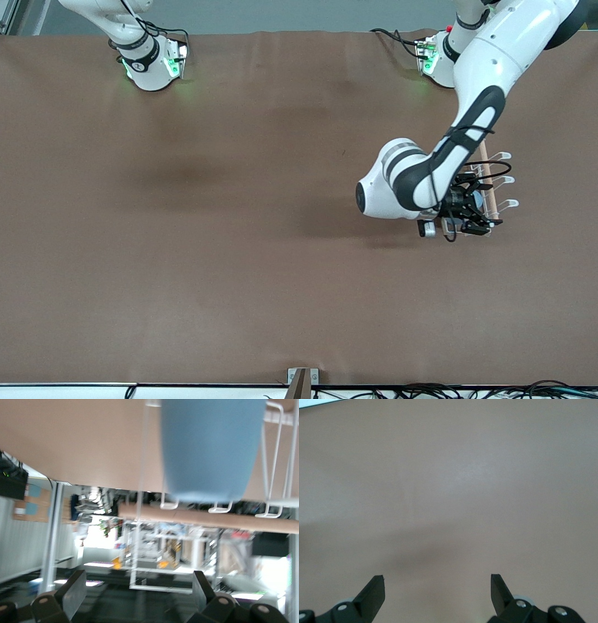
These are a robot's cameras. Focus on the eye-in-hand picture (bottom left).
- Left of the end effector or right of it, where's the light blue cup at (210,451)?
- Right, judging by the image.
